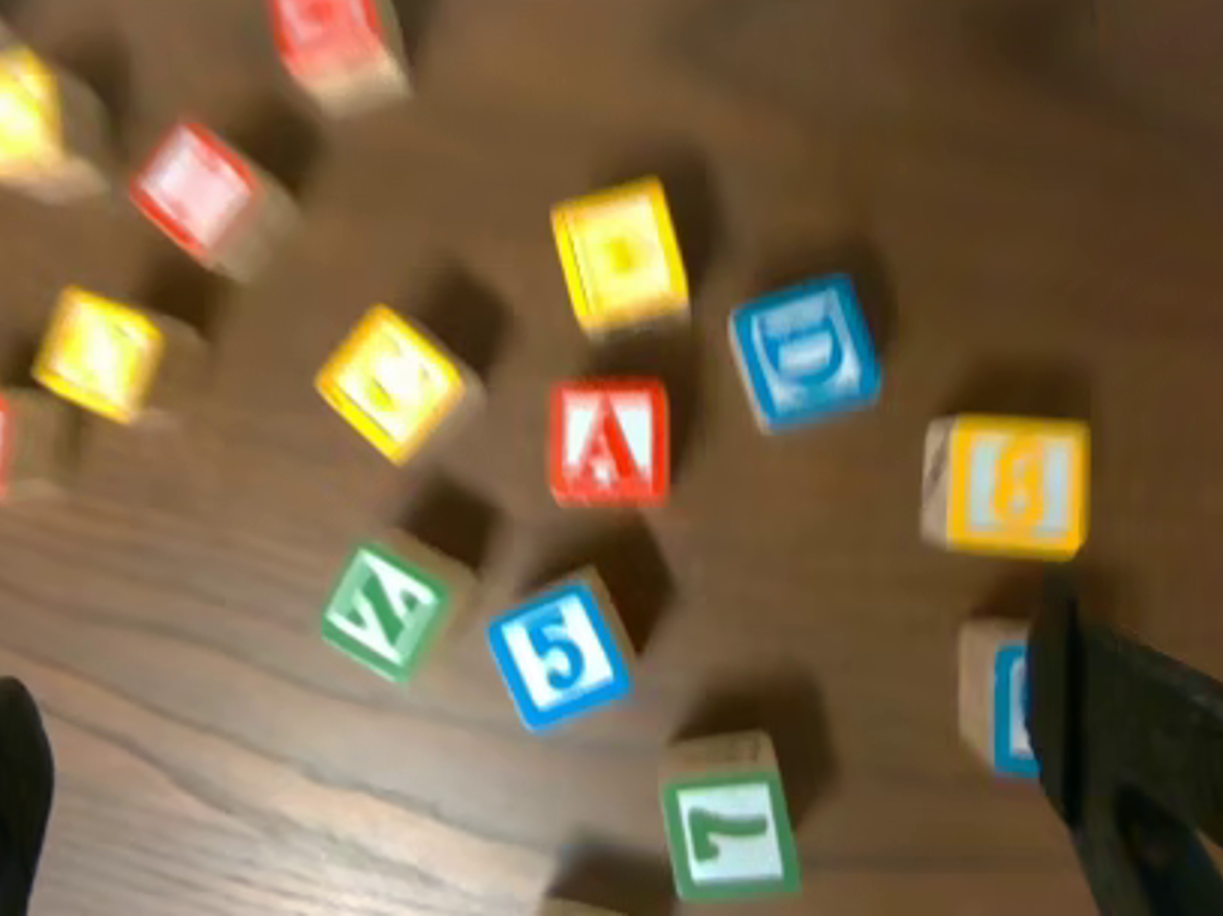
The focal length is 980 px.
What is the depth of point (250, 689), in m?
0.298
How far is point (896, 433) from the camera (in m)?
0.269
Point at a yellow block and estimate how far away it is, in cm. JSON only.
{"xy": [97, 361], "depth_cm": 28.3}
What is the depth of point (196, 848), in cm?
29.8
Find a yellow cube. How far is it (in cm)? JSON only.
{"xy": [623, 268], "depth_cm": 25.6}
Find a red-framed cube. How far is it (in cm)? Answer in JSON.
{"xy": [611, 436], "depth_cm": 25.2}
